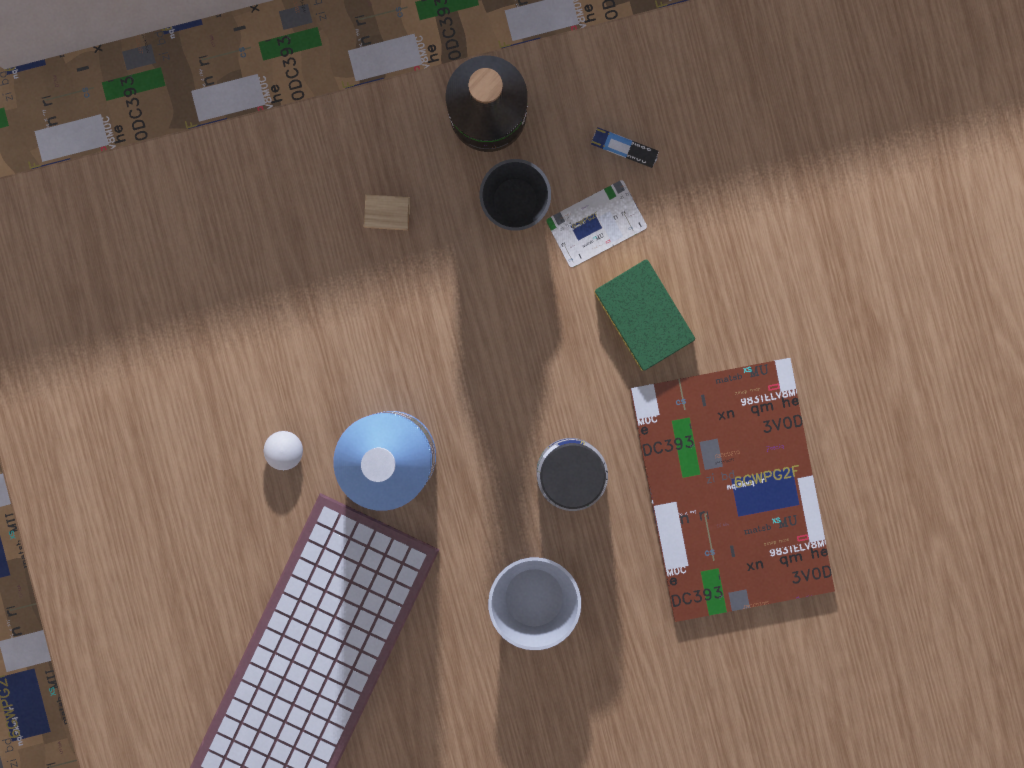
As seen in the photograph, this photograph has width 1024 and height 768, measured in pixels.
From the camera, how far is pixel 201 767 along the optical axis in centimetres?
301.3

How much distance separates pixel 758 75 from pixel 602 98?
0.155m

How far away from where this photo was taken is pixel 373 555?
3010mm

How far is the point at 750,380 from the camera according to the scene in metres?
3.013

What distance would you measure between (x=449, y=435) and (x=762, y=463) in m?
0.309

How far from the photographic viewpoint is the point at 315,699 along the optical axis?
3.013m

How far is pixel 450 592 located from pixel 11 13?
0.885 m

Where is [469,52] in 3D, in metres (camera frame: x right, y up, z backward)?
(-0.053, 0.415, -3.846)

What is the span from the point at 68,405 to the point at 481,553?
43.2 cm

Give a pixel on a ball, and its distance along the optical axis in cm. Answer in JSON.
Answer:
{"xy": [283, 450], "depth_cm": 298.8}

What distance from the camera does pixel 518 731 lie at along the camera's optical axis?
3.027m

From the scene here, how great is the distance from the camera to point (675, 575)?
3.013 meters

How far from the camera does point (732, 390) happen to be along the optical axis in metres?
3.013

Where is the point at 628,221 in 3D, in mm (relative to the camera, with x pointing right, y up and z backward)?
(115, 160, -3025)

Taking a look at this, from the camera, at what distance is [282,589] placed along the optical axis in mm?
3013

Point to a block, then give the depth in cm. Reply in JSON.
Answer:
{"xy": [386, 212], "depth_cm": 300.8}
